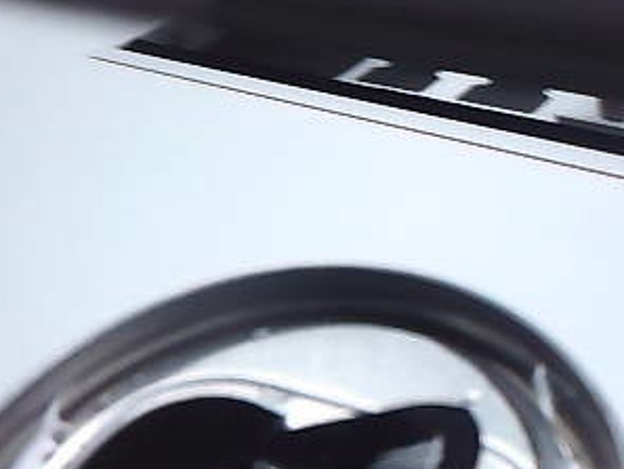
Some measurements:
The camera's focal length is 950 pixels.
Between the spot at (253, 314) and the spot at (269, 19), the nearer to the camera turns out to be the spot at (253, 314).
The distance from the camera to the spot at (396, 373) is 11.8 inches.
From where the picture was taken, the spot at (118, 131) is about 19.6 inches away.
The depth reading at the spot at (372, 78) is 19.2 inches.
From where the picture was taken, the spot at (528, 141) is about 15.8 inches away.
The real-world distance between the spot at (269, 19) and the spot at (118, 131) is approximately 5.6 inches.
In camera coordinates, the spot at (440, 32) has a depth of 20.4 inches.
